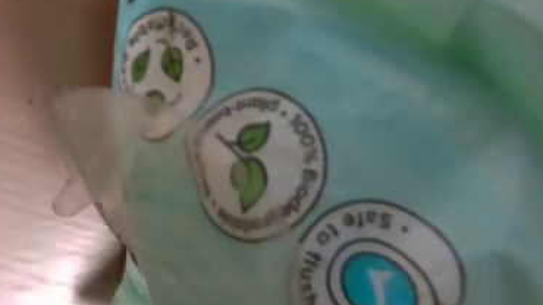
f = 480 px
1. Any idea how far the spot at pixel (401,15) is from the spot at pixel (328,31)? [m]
0.021
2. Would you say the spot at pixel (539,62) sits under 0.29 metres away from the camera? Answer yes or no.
yes
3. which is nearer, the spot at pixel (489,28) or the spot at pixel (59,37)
spot at pixel (59,37)
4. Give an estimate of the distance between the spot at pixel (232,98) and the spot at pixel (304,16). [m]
0.026
